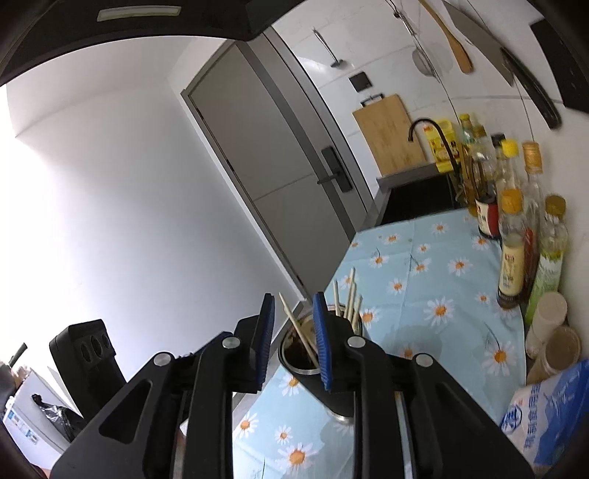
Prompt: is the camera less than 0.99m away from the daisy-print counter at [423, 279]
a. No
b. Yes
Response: b

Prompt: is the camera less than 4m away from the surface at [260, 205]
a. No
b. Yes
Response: b

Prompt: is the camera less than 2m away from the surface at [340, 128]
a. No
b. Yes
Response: b

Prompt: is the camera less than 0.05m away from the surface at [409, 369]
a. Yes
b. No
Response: b

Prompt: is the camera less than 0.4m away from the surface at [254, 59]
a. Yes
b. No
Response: b

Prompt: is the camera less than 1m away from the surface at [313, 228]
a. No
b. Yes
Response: a

